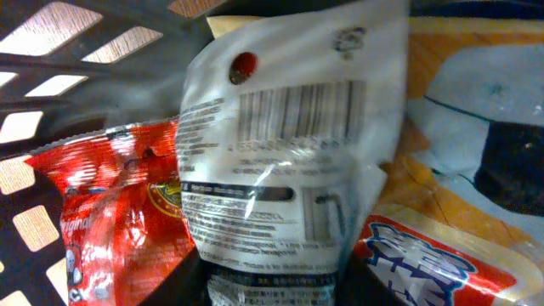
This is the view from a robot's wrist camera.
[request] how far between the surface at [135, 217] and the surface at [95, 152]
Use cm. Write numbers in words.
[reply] four centimetres
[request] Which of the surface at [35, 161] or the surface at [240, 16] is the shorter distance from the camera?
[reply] the surface at [240, 16]
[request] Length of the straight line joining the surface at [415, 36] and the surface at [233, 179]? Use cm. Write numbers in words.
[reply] five centimetres
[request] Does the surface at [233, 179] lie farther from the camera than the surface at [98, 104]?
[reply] no
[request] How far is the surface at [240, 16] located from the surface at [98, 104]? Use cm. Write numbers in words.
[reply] eight centimetres
